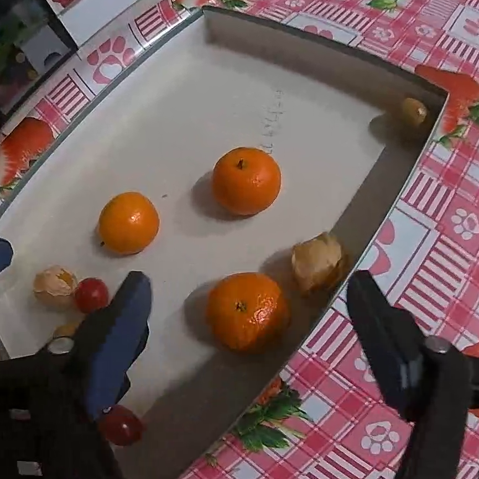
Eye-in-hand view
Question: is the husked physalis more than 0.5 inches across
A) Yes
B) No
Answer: A)

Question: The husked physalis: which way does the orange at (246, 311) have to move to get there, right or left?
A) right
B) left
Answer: A)

